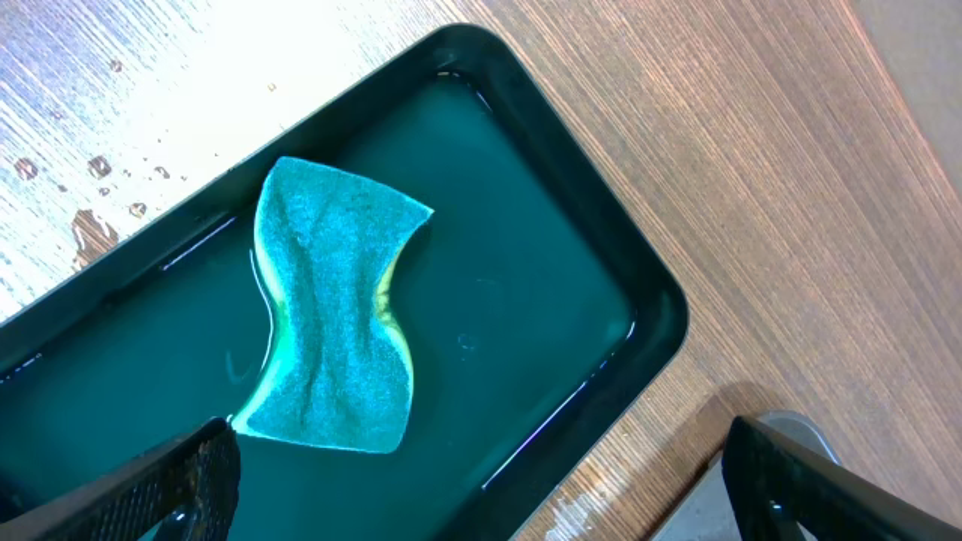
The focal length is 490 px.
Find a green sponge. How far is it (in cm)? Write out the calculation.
Position in the image: (335, 223)
Opposite edges: (318, 447), (348, 173)
Span in the image = √((348 - 318)² + (447 - 173)²) = 276 px
True span ≈ 10.9 cm
Distance = focal length · true span / span in the image = 490 · 10.9 / 276 = 19.4 cm
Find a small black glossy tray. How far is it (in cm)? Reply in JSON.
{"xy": [538, 301], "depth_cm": 25.8}
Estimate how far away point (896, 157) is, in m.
0.361
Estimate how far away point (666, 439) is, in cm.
28.2
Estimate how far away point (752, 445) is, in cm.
8.6
